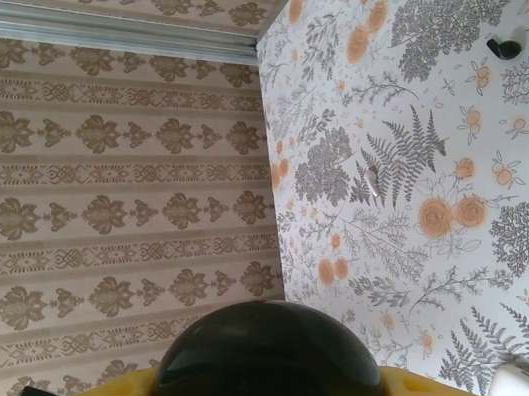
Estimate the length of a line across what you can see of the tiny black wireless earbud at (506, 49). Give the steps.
Physical size ≈ 2.4 cm
Endpoints: (490, 48), (521, 51)
Size in pixels = √((521 − 490)² + (51 − 48)²) = 31 px
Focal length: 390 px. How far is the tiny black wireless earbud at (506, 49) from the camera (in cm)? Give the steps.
Distance from the camera = focal length × physical size / size in pixels = 390 × 2.4 / 31 = 30.2 cm
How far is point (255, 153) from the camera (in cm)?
79.8
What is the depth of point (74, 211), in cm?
65.6
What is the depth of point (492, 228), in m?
0.335
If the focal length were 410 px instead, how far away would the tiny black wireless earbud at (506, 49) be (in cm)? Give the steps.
Distance from the camera = focal length × physical size / size in pixels = 410 × 2.4 / 31 = 31.7 cm
